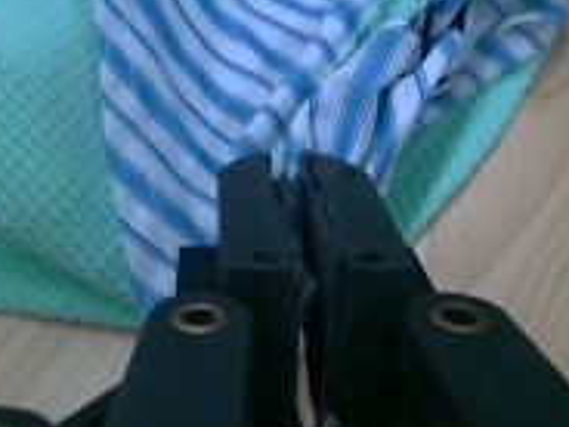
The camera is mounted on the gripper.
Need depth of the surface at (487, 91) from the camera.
about 14.7cm
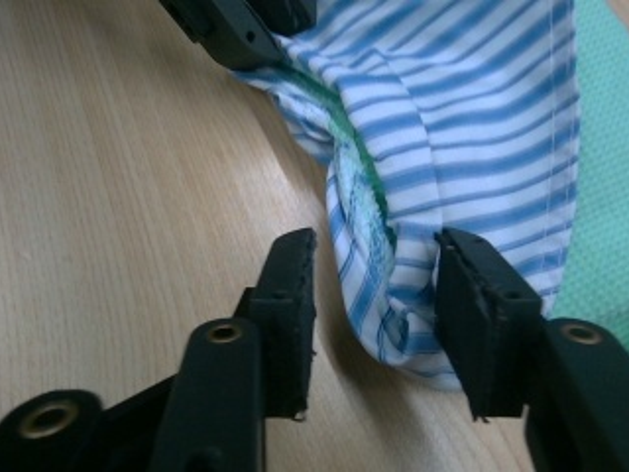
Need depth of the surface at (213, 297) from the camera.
about 12.4cm
